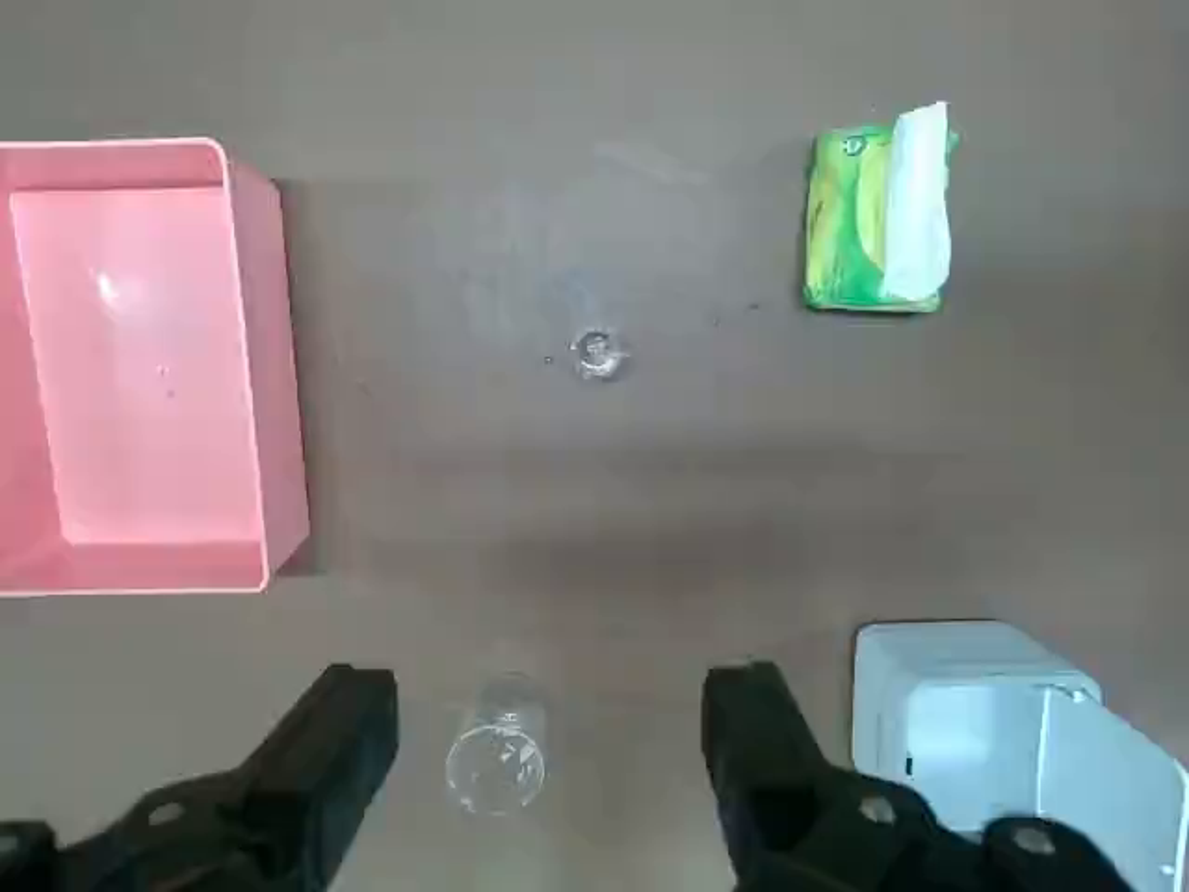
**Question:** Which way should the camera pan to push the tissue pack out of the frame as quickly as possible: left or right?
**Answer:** left

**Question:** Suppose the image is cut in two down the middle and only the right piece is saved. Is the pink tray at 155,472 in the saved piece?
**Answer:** no

